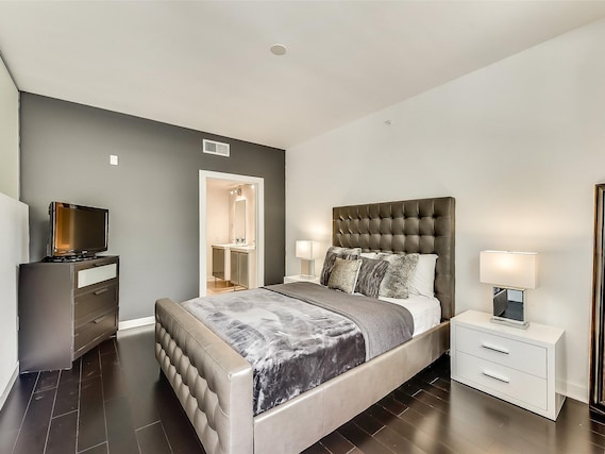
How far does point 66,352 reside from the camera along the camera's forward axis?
2.70 metres

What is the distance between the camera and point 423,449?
1633 millimetres

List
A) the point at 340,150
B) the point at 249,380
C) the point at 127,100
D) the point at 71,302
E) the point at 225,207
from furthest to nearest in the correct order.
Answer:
the point at 225,207 → the point at 340,150 → the point at 127,100 → the point at 71,302 → the point at 249,380

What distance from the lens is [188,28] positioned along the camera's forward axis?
2.12 m

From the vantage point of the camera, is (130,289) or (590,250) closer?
(590,250)

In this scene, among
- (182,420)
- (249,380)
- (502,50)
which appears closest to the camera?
(249,380)

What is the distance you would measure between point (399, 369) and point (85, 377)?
2.61m

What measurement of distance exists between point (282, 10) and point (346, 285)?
2338 mm

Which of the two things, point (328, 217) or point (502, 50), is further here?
point (328, 217)

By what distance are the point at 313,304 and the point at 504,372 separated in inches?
60.1

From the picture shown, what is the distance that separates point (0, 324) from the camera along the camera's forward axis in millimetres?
2213

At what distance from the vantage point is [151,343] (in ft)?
10.7

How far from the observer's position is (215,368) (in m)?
1.44

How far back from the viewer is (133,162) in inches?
151

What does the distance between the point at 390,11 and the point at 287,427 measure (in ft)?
8.54

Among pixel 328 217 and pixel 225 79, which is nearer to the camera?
pixel 225 79

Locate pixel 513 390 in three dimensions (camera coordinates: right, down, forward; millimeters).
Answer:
(1542, 1196, 2035)

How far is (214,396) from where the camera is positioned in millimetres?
1470

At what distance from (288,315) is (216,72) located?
7.39 feet

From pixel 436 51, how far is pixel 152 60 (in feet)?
7.81

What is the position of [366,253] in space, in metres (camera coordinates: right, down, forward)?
(0.78, 0.32, 3.44)

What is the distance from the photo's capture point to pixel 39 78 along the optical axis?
288 cm

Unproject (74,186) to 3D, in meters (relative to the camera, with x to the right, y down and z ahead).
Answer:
(-2.61, -0.47, 3.46)
